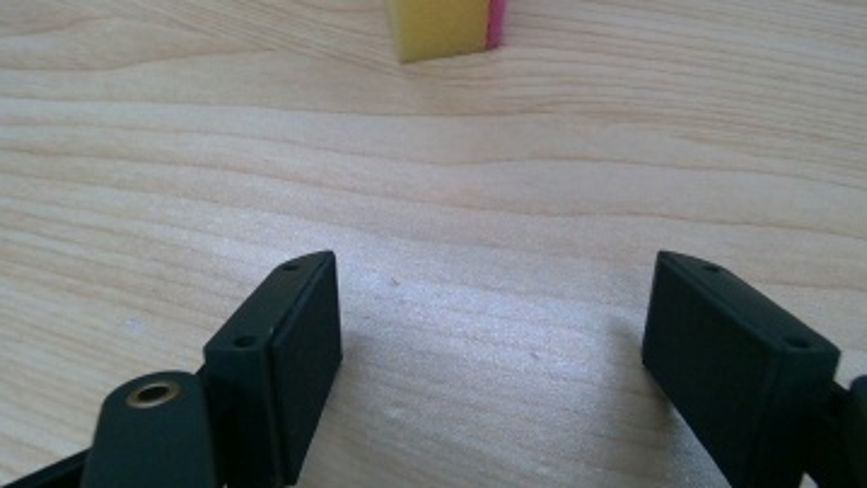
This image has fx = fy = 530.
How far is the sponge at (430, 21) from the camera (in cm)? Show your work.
True size ≈ 3.0 cm
Endpoints: (390, 21), (501, 21)
Apparent size = 501 - 390 = 111 px
Depth = focal length × true size / apparent size = 530 × 3.0 / 111 = 14.3 cm
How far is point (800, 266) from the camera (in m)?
0.118
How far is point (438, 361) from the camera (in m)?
0.107
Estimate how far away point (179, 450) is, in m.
0.055
